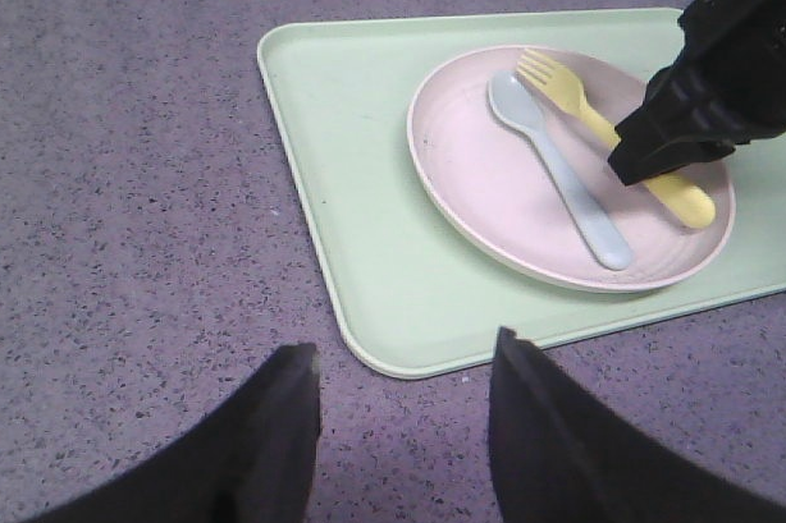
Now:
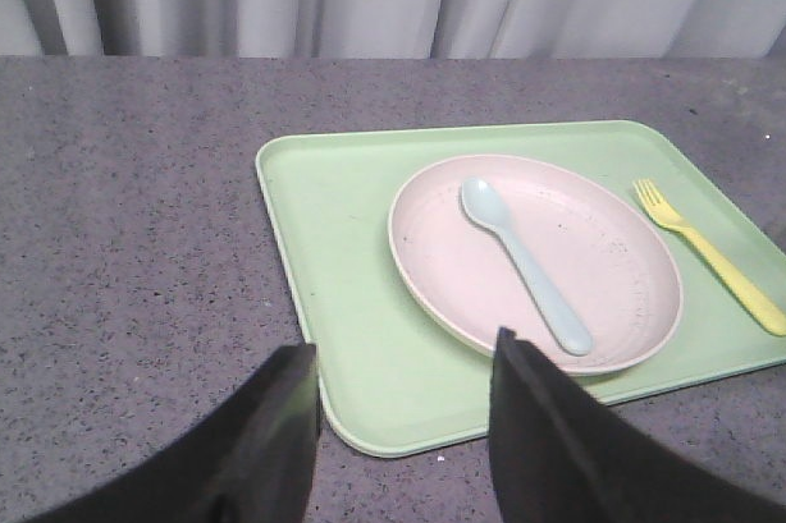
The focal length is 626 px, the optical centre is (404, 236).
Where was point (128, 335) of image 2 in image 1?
[122, 246]
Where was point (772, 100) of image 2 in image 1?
out of view
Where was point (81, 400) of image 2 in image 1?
[73, 316]
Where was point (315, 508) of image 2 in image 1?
[331, 431]
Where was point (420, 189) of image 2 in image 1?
[442, 85]
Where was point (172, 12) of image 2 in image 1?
out of view
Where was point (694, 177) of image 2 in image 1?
hidden
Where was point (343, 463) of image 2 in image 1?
[361, 384]
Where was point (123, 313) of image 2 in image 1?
[116, 222]
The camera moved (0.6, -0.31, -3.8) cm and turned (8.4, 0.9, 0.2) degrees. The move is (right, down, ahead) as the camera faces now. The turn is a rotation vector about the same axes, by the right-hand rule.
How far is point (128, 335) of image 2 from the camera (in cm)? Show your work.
Same point in image 1: (122, 246)
Lens distortion: small
With the camera's turn undone = (122, 246) rotated by (-8.4, -0.9, -0.2) degrees = (106, 340)
Shift in x = 106 − 128 = -22 px
Pixels from centre = 106 − 404 = -298 px
Depth = (focal length × move right − pixels from centre × move ahead) / shift = (626 × 0.6 − (-298) × (-3.8)) / (-22) = (375.6 − 1132.4) / (-22) = -756.8 / (-22) = 34.4 cm
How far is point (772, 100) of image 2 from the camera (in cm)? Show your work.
Same point in image 1: out of view, so can't triangulate
Depth by eye ≈ 71.8 cm
